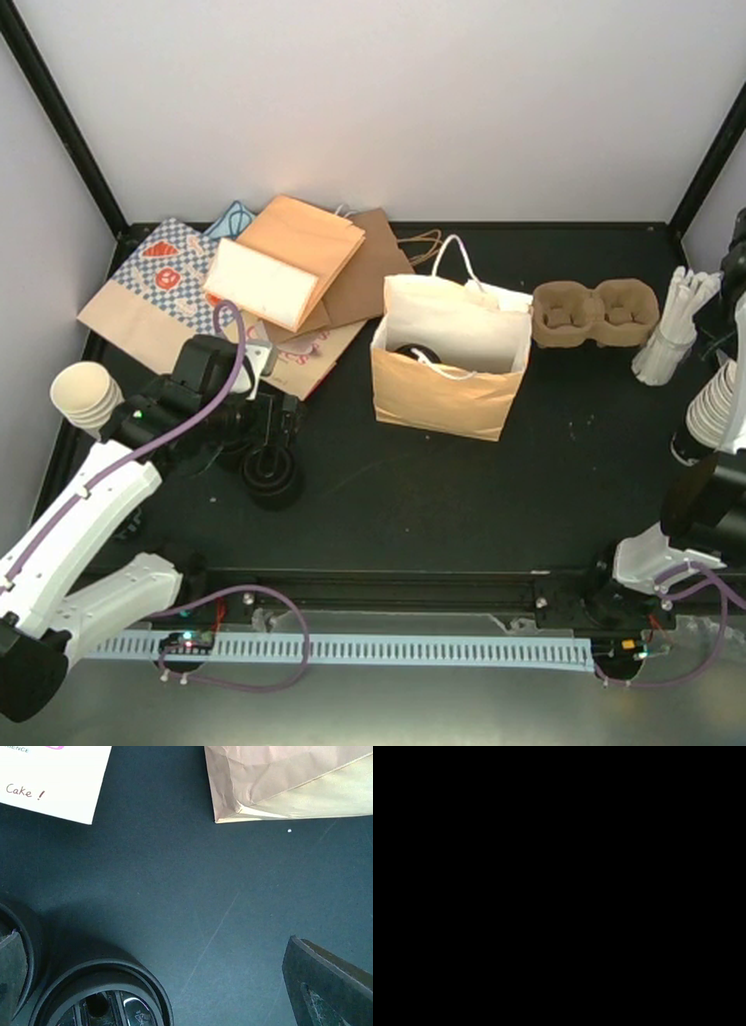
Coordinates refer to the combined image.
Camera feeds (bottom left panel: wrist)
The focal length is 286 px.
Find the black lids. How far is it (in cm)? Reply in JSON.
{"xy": [103, 1001], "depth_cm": 16.9}
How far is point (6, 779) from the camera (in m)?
0.232
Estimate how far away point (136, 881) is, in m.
0.268
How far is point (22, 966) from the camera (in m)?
0.094
